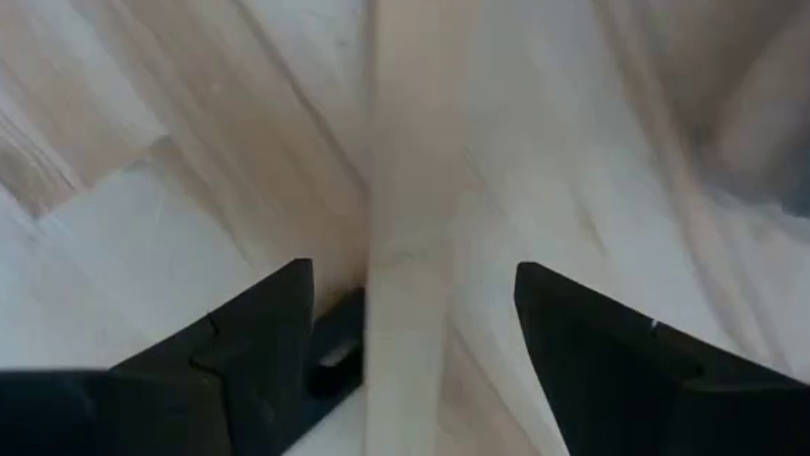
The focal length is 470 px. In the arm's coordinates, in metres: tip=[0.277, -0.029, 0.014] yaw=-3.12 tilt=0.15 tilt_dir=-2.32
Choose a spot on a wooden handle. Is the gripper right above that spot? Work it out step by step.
Wooden handle: pixel (406, 155)
Spot straight below the gripper: (405, 254)
Offset right in the picture ≈ 0.002 m
Offset up in the picture ≈ 0.026 m
Picture right, in the arm's axes = (cos(yaw), sin(yaw)) = (cos(-3.12), sin(-3.12)) = (-1.000, -0.022)
Picture up, in the arm's axes = (-sin(yaw), cos(yaw)) = (0.022, -1.000)
Move = offset right × picture right + offset up × picture up = 0.002 × (-1.000, -0.022) + 0.026 × (0.022, -1.000) = (-0.001, -0.026) m
Goal = tip + move = (0.277, -0.029) + (-0.001, -0.026) = (0.276, -0.055) m
Length of the move = √((-0.001)² + (-0.026)²) = 0.026 m
Lined up (within 0.02 m)? 0.026 ≥ 0.02, so no
